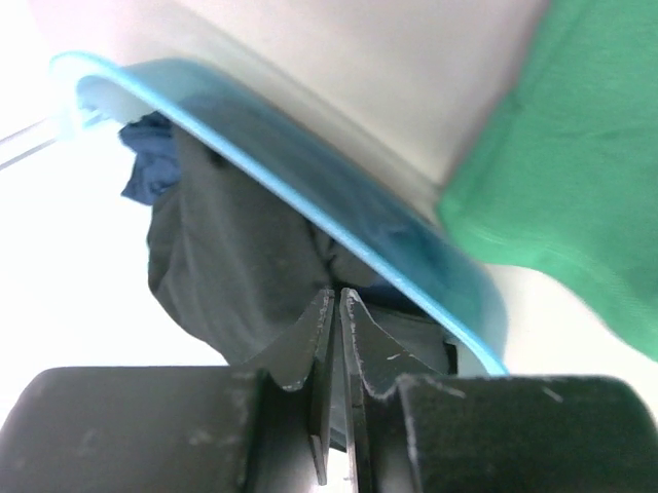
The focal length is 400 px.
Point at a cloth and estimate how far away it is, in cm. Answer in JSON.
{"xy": [156, 172], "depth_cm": 31.8}
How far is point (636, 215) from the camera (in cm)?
17.6
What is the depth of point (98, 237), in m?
0.42
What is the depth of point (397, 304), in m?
0.24
